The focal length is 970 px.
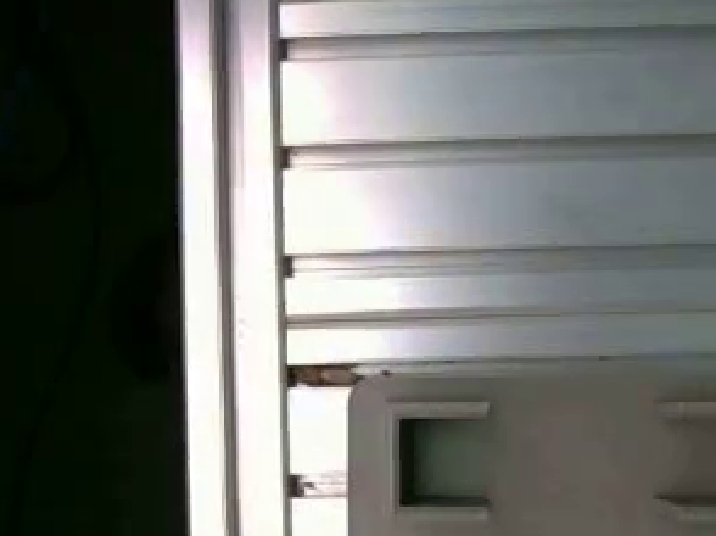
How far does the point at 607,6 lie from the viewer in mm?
362

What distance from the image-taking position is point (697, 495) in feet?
1.071

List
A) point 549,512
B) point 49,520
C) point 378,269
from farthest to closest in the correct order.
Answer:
1. point 49,520
2. point 378,269
3. point 549,512

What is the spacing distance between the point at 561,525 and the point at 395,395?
0.245 ft

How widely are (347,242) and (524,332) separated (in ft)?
0.238

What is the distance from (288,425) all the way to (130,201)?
0.926 m

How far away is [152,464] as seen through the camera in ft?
3.899

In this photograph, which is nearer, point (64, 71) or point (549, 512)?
point (549, 512)

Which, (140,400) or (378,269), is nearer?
(378,269)

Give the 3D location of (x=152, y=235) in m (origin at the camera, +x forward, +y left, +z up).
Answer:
(1.222, 0.254, 0.037)

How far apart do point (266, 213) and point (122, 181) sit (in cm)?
91.4

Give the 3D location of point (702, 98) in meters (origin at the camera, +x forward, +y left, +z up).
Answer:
(0.355, -0.125, 0.061)

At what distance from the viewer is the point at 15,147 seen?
49.21 inches

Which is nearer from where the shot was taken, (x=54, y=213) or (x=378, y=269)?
(x=378, y=269)

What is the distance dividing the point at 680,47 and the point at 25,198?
3.380ft

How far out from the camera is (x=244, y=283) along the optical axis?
1.176ft

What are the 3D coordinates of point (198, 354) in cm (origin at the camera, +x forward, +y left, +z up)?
(35.4, 5.8, -3.2)

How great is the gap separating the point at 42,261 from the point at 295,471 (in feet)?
3.150

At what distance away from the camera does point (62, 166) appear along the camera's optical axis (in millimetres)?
1243

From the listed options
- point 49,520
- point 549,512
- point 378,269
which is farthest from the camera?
point 49,520

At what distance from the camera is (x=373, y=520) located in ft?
1.107

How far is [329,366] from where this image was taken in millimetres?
355

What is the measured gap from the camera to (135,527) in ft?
3.874
